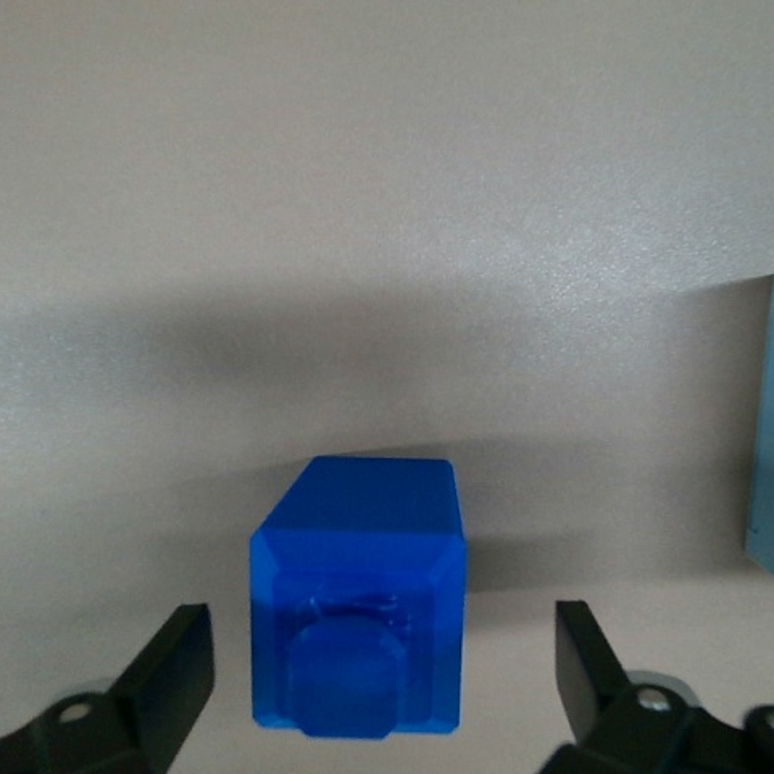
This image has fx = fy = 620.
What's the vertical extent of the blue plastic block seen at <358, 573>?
~84 millimetres

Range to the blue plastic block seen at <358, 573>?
~124 millimetres

